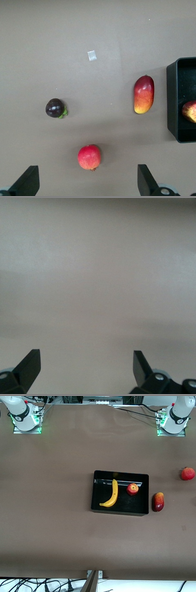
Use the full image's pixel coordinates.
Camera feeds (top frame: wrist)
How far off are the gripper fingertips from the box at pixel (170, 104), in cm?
44.0 cm
